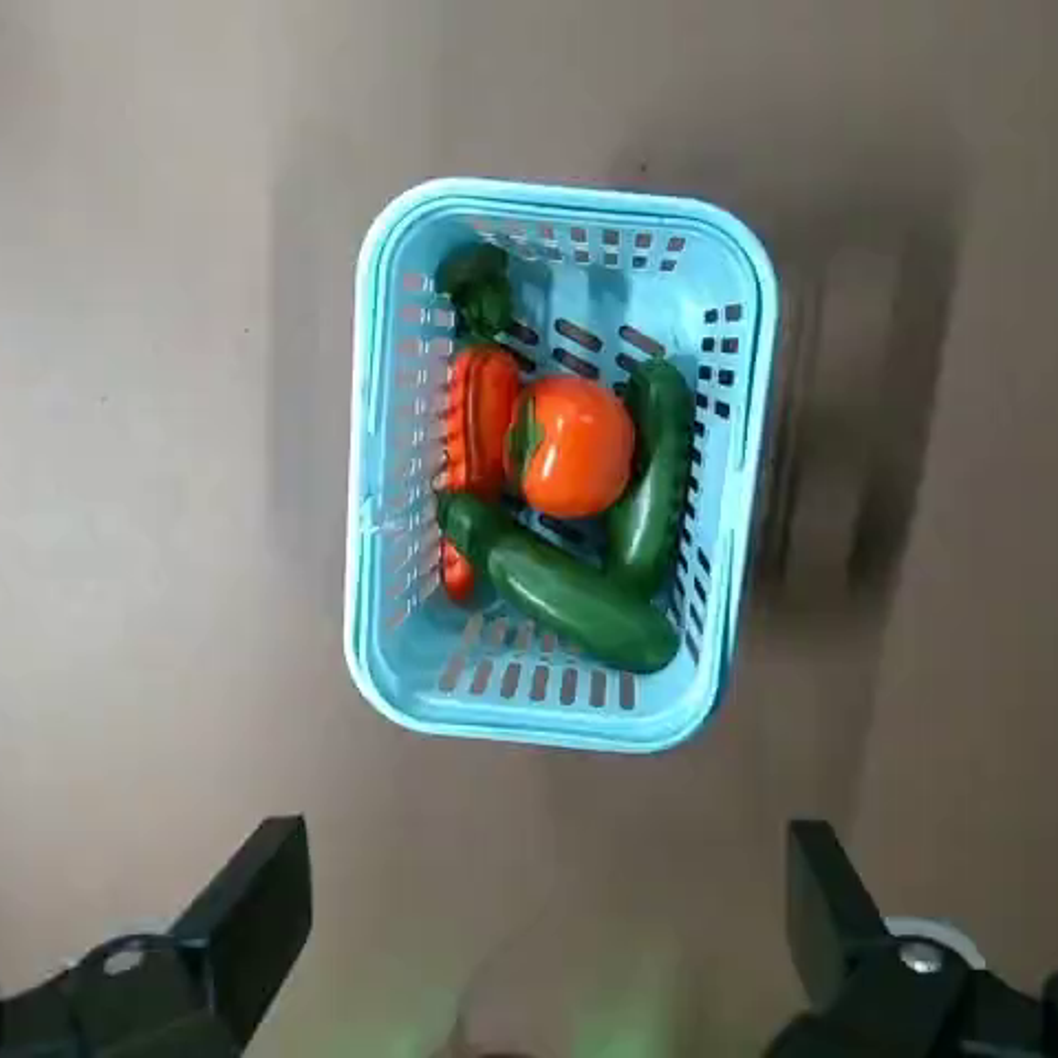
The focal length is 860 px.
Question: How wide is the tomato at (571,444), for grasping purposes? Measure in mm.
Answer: 77

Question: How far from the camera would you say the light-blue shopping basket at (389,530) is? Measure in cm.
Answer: 45.0

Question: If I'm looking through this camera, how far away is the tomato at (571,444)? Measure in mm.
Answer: 478

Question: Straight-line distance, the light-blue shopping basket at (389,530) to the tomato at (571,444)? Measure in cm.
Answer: 11.1

